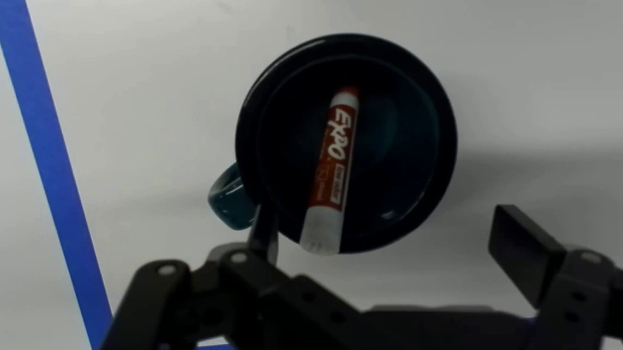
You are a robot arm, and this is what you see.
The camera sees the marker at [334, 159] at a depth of 195 mm.
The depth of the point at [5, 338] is 320 mm.
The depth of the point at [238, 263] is 112 mm.
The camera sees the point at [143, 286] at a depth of 101 mm.
